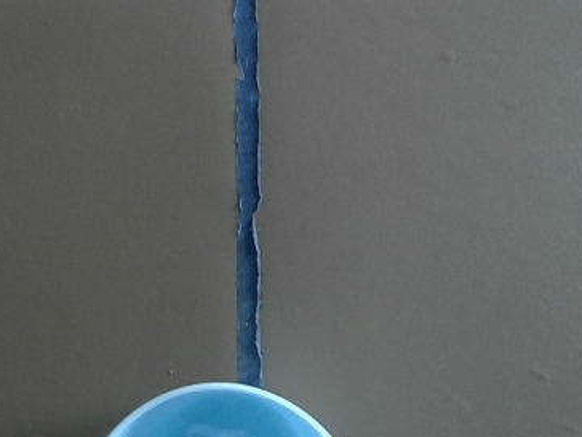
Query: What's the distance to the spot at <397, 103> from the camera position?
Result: Roughly 295 millimeters.
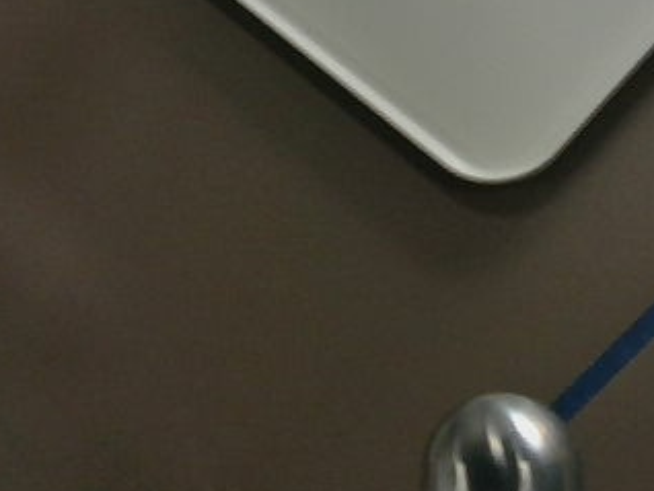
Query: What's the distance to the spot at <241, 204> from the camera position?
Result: Roughly 433 millimeters.
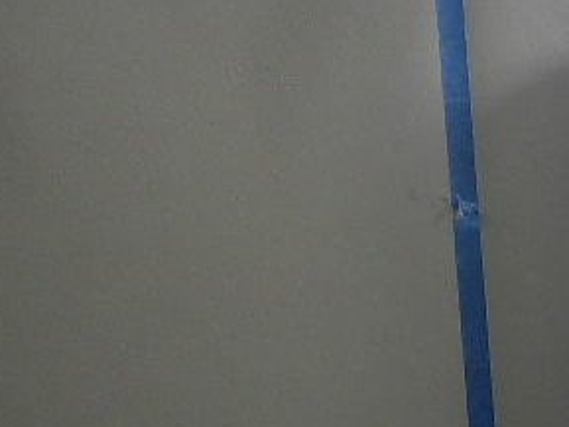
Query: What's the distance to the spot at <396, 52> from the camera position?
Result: Roughly 331 millimeters.
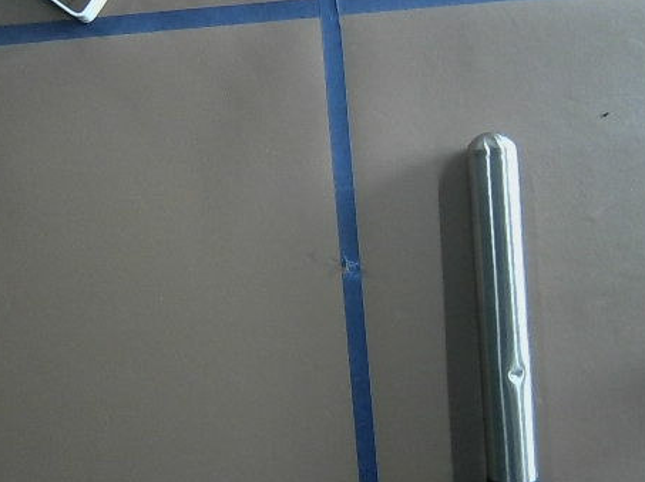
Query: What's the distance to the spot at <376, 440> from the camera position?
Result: Roughly 355 millimeters.
